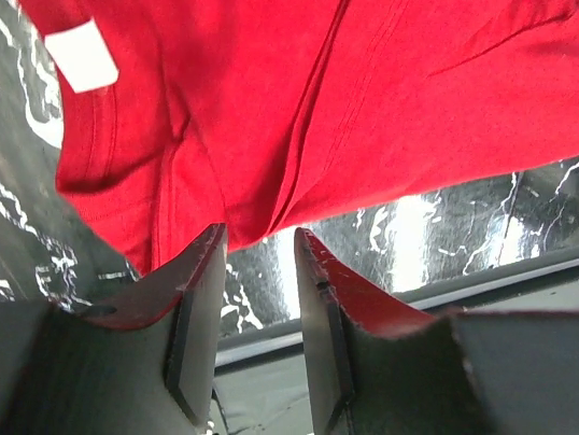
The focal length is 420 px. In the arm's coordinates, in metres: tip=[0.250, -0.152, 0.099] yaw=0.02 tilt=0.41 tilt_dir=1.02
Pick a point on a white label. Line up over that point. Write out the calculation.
White label: at (78, 50)
Where the gripper would land: (229, 151)
Gap right in the image ≈ -0.061 m
Gap up in the image ≈ 0.051 m
Image right, in the arm's axes = (cos(yaw), sin(yaw)) = (cos(0.02), sin(0.02)) = (1.000, 0.020)
Image up, in the arm's axes = (-sin(yaw), cos(yaw)) = (-0.020, 1.000)
Move = gap right × image right + gap up × image up = -0.061 × (1.000, 0.020) + 0.051 × (-0.020, 1.000) = (-0.062, 0.050) m
New position = tip + move = (0.250, -0.152) + (-0.062, 0.050) = (0.188, -0.102) m
Distance to move = √((-0.062)² + 0.050²) = 0.080 m
Lined up to begin with (within 0.02 m)? 0.080 ≥ 0.02, so no
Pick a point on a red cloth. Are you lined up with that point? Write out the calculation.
Red cloth: at (314, 71)
Where the gripper would land: (229, 151)
Gap right in the image ≈ 0.044 m
Gap up in the image ≈ 0.036 m
Image right, in the arm's axes = (cos(yaw), sin(yaw)) = (cos(0.02), sin(0.02)) = (1.000, 0.020)
Image up, in the arm's axes = (-sin(yaw), cos(yaw)) = (-0.020, 1.000)
Move = gap right × image right + gap up × image up = 0.044 × (1.000, 0.020) + 0.036 × (-0.020, 1.000) = (0.043, 0.037) m
New position = tip + move = (0.250, -0.152) + (0.043, 0.037) = (0.293, -0.115) m
Distance to move = √(0.043² + 0.037²) = 0.057 m
Lined up (within 0.02 m)? 0.057 ≥ 0.02, so no
